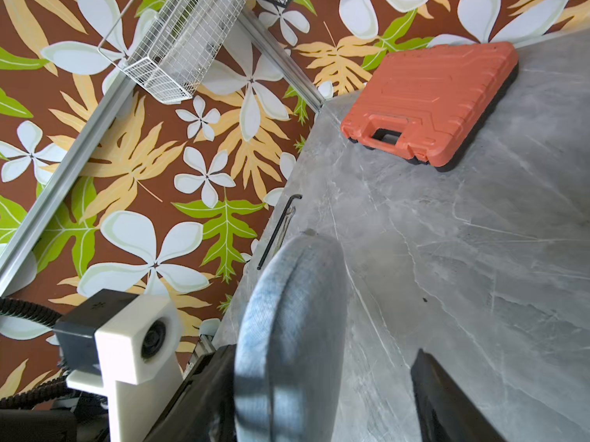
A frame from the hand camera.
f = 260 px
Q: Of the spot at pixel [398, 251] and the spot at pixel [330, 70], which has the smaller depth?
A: the spot at pixel [398, 251]
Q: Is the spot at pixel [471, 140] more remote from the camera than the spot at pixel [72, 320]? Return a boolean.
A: true
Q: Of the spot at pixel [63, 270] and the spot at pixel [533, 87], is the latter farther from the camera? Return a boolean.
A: false
